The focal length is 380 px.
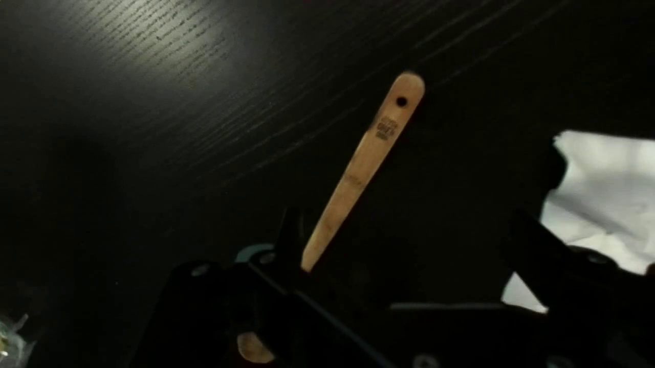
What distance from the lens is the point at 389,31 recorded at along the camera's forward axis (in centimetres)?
25.4

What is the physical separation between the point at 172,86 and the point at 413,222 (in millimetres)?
217

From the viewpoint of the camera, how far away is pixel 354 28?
0.256m

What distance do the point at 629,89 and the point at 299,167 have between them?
232mm

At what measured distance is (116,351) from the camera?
40.4cm

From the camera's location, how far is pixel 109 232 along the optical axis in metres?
0.348

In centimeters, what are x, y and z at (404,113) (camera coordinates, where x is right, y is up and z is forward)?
(5.2, 5.0, 26.1)

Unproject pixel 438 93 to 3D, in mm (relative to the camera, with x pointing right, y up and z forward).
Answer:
(77, 65, 264)

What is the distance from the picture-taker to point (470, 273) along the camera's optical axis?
31.2 centimetres

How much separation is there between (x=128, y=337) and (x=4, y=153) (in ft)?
0.695

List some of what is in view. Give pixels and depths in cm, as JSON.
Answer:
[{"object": "wooden spoon", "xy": [363, 166], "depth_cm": 27.8}]

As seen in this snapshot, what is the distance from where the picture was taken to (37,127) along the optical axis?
1.040 feet

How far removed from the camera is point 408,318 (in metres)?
0.090

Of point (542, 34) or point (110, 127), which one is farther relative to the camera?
point (110, 127)

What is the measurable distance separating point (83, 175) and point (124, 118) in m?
0.071

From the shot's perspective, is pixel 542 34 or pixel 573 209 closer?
pixel 542 34

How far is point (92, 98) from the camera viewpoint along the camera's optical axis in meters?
0.301

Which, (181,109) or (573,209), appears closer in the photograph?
(573,209)
